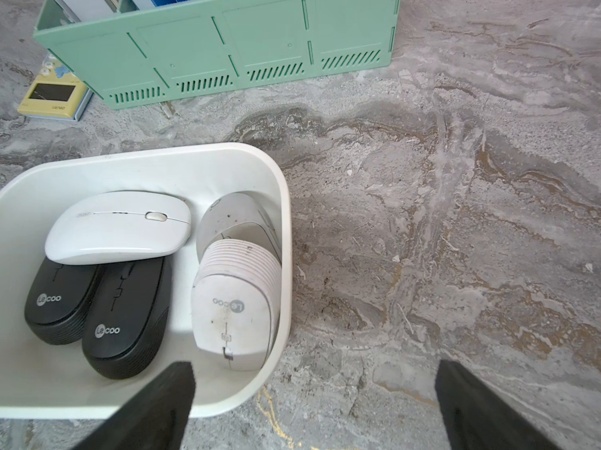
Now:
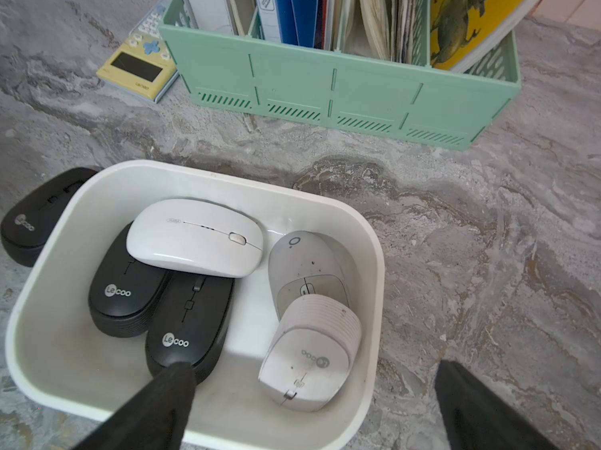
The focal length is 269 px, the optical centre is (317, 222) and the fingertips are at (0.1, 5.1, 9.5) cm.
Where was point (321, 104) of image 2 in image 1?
[224, 64]
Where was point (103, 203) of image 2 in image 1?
[21, 217]
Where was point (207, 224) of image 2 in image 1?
[119, 210]
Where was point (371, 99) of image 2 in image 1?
[266, 38]
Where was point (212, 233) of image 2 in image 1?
[127, 217]
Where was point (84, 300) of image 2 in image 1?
[22, 317]
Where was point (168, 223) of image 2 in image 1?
[79, 218]
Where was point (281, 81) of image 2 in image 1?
[174, 52]
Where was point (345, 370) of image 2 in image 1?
[265, 309]
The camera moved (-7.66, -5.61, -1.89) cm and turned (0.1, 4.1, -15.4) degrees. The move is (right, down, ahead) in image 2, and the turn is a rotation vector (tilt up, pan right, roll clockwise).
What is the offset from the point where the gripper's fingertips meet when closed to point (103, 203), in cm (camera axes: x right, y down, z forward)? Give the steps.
In image 1: (21, 217)
Lens distortion: small
Without the rotation = (21, 217) rotated by (-0.1, -4.1, 15.4) degrees = (-12, 129)
Disparity in x = -12 − 103 = -115 px
Pixels from centre = -12 − 317 = -329 px
Depth = (focal length × move right − pixels from centre × move ahead) ÷ disparity = (269 × (-7.66) − (-329) × (-1.89)) ÷ (-115) = (-2060.54 − 621.81) ÷ (-115) = -2682.35 ÷ (-115) = 23.3 cm
Right of the camera ≈ -18.5 cm
Down from the camera ≈ -1.5 cm
From the fingertips = (right, down, depth) − fingertips = (-18.5, -1.5, 23.3) − (0.1, 5.1, 9.5) = (-18.6, -6.6, 13.8) cm
Between the fingers? no
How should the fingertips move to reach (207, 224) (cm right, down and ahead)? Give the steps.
In image 1: (119, 210)
Lens distortion: small
Without the rotation = (119, 210) rotated by (-0.1, -4.1, 15.4) degrees = (99, 152)
Disparity in x = 99 − 207 = -108 px
Pixels from centre = 99 − 317 = -218 px
Depth = (focal length × move right − pixels from centre × move ahead) ÷ disparity = (269 × (-7.66) − (-218) × (-1.89)) ÷ (-108) = (-2060.54 − 412.02) ÷ (-108) = -2472.56 ÷ (-108) = 22.9 cm
Right of the camera = (x − centre x) × depth ÷ focal length = (207 − 317) × 22.9 ÷ 269 = -9.4 cm
Down from the camera = (y − centre y) × depth ÷ focal length = (224 − 222) × 22.9 ÷ 269 = 0.2 cm
From the fingertips = (right, down, depth) − fingertips = (-9.4, 0.2, 22.9) − (0.1, 5.1, 9.5) = (-9.5, -4.9, 13.4) cm
Between the fingers? no
